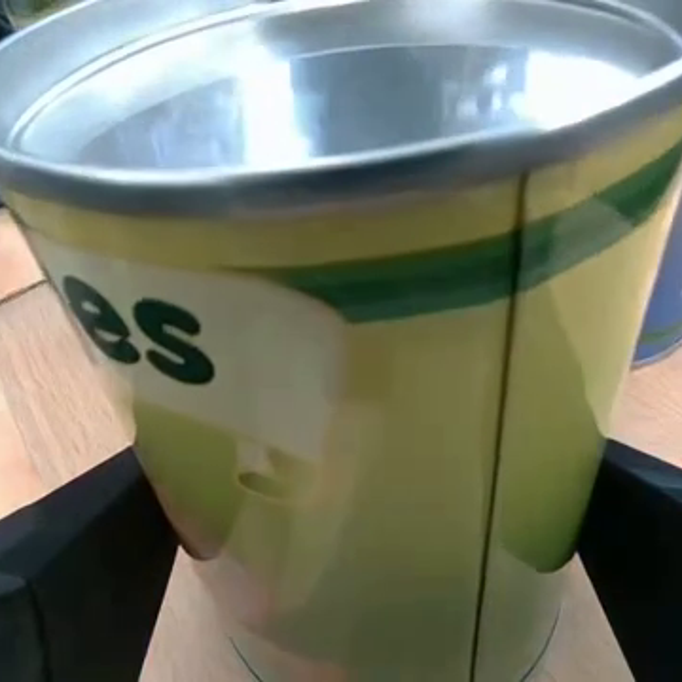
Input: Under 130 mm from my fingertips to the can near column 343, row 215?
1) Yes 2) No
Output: 1
